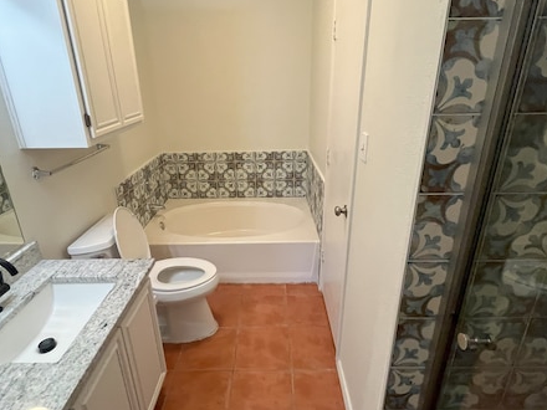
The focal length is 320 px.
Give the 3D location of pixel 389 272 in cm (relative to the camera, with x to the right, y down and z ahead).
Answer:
(36, 21, 102)

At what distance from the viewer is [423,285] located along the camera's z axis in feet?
3.05

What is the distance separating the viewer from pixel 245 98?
291 centimetres

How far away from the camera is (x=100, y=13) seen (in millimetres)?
1455

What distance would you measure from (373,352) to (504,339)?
413 millimetres

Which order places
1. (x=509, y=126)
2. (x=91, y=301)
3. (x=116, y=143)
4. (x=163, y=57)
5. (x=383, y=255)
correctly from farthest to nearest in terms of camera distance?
(x=163, y=57) > (x=116, y=143) > (x=91, y=301) > (x=383, y=255) > (x=509, y=126)

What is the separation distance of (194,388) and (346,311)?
0.92m

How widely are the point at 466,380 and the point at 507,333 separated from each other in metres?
0.21

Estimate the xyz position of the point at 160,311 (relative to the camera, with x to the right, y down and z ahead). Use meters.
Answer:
(-0.72, 0.67, 2.06)

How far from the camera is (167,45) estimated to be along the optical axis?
2.74 meters

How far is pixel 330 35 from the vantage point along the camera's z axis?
6.54ft

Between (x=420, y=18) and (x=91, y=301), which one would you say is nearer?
(x=420, y=18)

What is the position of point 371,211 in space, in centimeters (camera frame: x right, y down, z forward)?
(36, 2, 120)

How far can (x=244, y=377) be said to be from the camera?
1831 millimetres

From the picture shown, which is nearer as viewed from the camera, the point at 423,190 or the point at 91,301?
the point at 423,190

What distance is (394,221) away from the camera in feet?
3.17

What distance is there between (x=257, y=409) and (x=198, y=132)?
7.48ft

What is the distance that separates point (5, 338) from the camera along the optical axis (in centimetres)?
109

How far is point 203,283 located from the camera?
1.93 m

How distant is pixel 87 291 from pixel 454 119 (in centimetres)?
142

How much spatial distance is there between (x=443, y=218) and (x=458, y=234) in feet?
0.20

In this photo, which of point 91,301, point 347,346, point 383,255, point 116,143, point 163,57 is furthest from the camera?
point 163,57

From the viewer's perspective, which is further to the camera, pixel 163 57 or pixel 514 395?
pixel 163 57
